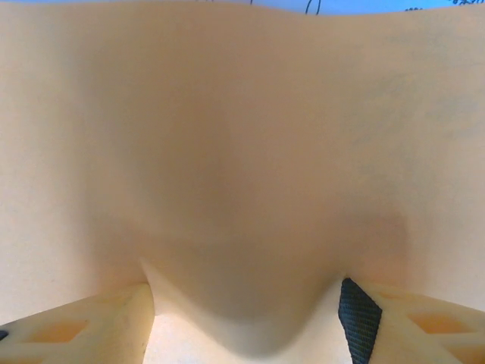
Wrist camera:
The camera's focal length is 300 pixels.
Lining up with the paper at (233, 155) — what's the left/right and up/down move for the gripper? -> Move 4 millimeters to the left and 45 millimeters up.
